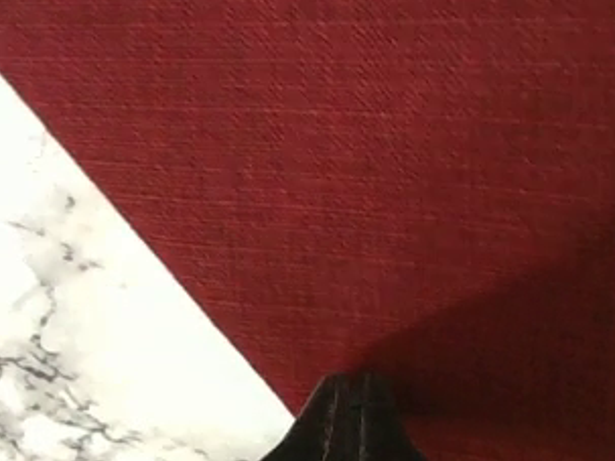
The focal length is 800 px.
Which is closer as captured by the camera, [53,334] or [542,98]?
[542,98]

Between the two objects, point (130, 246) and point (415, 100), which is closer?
point (415, 100)

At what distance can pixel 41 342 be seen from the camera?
21.8 cm

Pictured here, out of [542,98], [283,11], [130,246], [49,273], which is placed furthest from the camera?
[49,273]

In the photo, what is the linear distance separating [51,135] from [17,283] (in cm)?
5.6

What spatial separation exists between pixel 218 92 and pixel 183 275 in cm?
4.0

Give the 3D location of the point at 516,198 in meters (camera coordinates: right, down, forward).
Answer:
(0.033, -0.005, 0.124)

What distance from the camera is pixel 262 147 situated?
14.8 cm

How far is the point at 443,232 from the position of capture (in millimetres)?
133

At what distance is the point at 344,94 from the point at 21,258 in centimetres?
11.3

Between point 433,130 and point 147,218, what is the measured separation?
0.068 m

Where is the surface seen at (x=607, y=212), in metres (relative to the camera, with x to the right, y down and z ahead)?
(0.045, -0.003, 0.116)

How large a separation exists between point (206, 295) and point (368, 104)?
57 mm

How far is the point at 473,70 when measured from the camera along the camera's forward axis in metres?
0.122

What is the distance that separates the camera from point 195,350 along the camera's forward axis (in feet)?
0.600

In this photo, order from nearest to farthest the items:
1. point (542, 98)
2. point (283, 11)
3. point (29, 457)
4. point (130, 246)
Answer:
point (542, 98) < point (283, 11) < point (130, 246) < point (29, 457)

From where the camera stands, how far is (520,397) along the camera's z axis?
134mm

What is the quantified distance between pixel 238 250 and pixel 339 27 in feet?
0.159

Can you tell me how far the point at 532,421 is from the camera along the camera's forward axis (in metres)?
0.134

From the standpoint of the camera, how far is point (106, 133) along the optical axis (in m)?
0.167

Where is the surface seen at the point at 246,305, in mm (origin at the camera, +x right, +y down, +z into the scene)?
(-12, 15, 161)

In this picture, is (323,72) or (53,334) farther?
(53,334)

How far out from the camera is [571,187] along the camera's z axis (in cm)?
11.8
